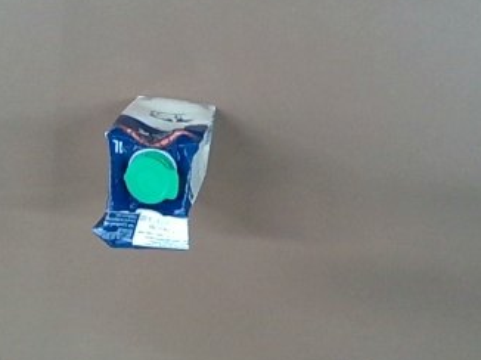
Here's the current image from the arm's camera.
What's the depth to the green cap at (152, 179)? Around 13.9 inches
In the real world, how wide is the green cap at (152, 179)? Around 1.3 inches
